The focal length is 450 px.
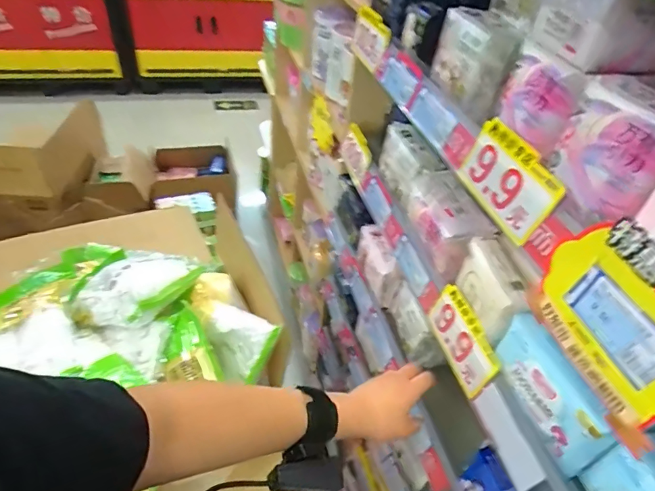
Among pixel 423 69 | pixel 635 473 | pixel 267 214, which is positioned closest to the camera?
pixel 635 473

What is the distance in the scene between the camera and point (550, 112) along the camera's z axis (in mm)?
377

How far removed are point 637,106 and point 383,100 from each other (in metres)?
0.560

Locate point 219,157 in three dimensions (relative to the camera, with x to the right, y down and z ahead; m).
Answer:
(-0.509, -0.414, 2.123)

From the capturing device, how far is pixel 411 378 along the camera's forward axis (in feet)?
1.811

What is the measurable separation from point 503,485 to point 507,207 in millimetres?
338

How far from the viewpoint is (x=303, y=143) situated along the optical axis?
1283mm

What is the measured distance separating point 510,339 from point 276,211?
1634 mm

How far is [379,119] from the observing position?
87.4cm

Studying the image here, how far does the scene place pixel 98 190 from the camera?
5.646 ft

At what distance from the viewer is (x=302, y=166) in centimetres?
135.4

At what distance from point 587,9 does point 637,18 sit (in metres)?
0.035

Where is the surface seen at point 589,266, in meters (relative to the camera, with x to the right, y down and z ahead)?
(0.188, 0.015, 0.323)

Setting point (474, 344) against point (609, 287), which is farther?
point (474, 344)

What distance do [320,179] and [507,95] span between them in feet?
2.514

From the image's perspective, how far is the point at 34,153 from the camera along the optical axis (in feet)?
5.319

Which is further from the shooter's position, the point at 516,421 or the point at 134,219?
the point at 134,219

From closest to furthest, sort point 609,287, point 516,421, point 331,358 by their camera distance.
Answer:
point 609,287 → point 516,421 → point 331,358

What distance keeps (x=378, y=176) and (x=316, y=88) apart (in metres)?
0.517

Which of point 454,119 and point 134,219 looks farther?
point 134,219

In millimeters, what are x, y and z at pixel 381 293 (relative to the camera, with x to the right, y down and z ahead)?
(96, 85, 800)

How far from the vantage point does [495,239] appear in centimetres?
52.4

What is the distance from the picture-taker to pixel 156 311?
0.837 metres
